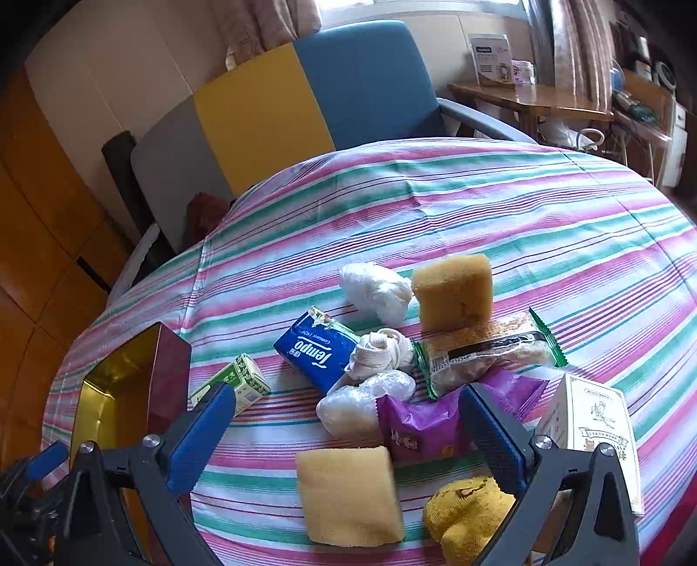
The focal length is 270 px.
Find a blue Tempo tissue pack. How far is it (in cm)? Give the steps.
Pixel: (318, 345)
Endpoints: (299, 369), (341, 324)
Size in the image = √((341 - 299)² + (369 - 324)²) = 62 px
Physical size ≈ 5.0 cm
Distance from the camera = focal length × physical size / size in the image = 270 × 5.0 / 62 = 21.8 cm
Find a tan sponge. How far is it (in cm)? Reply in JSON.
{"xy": [347, 490], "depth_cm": 12.5}
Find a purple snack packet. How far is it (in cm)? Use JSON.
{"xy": [417, 431], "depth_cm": 13.6}
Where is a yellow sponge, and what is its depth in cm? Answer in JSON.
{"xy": [453, 289], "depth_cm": 16.9}
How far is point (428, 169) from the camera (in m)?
0.335
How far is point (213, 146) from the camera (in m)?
0.694
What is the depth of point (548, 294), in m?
0.197
